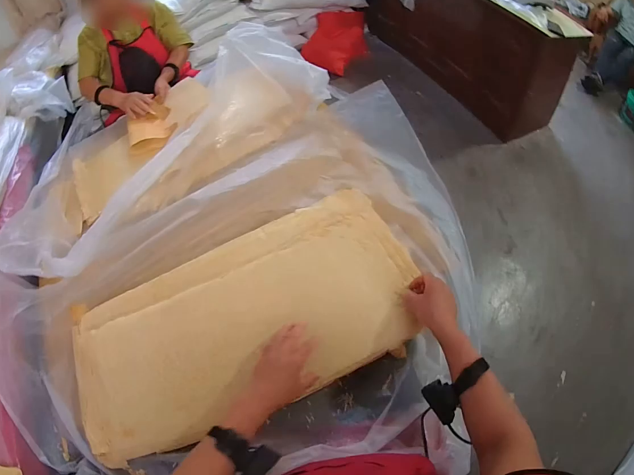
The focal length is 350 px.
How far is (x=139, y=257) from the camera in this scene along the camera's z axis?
29.02 inches

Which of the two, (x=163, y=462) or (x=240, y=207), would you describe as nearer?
(x=163, y=462)

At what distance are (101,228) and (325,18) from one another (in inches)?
82.34

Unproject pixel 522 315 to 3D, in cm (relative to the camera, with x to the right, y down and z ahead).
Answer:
(81.2, 29.4, 116.0)

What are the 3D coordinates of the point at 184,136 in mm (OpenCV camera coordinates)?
(-338, -267, 834)

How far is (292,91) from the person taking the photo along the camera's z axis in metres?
0.93

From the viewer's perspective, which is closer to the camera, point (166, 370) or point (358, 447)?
point (358, 447)

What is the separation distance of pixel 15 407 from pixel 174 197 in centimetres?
66.0

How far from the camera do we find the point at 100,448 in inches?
18.97

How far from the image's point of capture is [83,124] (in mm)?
1106

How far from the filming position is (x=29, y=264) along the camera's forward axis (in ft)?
1.96

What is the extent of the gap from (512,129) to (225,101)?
154.0 cm

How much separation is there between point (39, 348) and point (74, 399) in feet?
0.49

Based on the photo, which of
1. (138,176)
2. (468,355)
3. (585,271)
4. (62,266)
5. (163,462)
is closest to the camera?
(468,355)

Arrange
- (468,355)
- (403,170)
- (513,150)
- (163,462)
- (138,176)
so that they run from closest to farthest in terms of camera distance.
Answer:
(468,355), (163,462), (138,176), (403,170), (513,150)

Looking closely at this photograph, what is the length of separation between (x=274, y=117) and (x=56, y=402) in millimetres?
926

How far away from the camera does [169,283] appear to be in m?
0.69

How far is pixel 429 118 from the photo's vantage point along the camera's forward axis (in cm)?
181.8

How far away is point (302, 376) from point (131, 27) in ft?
4.40

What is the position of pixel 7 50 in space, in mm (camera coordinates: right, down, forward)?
(-1776, -1166, 1219)

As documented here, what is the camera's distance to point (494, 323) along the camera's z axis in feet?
3.83

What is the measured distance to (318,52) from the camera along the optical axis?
1788 millimetres

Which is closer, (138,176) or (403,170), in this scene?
(138,176)
